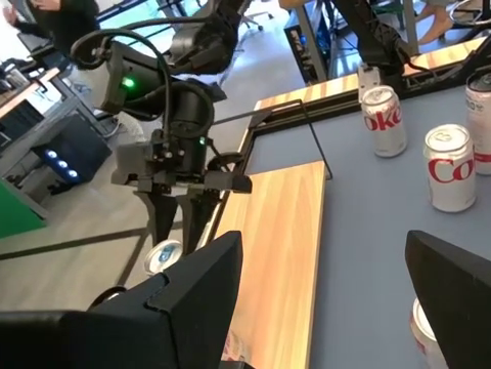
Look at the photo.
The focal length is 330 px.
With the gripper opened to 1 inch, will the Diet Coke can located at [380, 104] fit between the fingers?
No
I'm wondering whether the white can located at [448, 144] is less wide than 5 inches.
Yes
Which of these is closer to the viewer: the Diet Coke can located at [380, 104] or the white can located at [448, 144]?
The white can
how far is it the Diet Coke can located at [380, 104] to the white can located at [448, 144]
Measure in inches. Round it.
Around 7 inches
